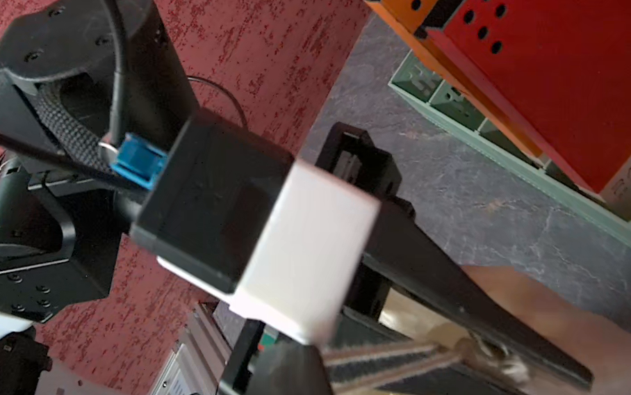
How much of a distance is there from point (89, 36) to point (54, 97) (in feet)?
0.079

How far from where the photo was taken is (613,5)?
28.9 centimetres

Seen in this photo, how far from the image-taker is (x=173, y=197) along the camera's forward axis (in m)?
0.097

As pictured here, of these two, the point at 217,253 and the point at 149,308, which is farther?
the point at 149,308

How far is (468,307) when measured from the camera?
161mm

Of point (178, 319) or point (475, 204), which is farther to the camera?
point (178, 319)

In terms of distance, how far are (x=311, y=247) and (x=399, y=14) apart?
0.795 ft

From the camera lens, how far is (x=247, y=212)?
0.322 feet

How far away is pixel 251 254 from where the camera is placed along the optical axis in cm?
9.7

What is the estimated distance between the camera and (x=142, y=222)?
9.6cm

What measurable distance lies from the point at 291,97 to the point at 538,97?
0.624 meters

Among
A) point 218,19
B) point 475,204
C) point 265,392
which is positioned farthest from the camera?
point 218,19

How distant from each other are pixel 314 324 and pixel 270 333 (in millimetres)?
77

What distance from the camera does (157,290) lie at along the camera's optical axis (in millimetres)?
861

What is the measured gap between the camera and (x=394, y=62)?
75.7 centimetres

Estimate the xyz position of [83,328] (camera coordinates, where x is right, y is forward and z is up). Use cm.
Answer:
(-39.3, 80.9, -19.8)

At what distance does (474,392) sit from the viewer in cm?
16.0

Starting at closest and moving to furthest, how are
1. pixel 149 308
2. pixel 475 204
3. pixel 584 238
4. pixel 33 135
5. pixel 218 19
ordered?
pixel 33 135
pixel 584 238
pixel 475 204
pixel 218 19
pixel 149 308

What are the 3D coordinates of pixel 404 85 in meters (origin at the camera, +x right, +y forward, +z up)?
(0.118, 0.621, 0.143)

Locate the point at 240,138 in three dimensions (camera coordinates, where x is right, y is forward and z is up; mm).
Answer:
(-16, 100, 12)

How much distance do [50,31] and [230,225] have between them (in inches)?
4.88

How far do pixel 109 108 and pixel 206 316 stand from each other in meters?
0.753

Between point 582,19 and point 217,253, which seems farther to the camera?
point 582,19
